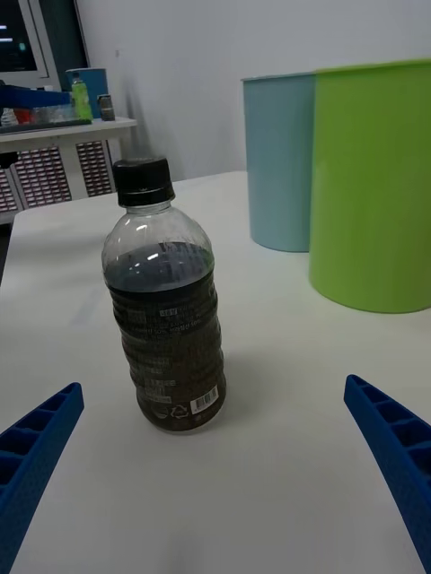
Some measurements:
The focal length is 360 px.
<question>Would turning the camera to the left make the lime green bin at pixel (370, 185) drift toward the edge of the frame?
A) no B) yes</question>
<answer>B</answer>
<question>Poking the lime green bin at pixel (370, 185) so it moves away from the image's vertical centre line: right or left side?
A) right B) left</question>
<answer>B</answer>
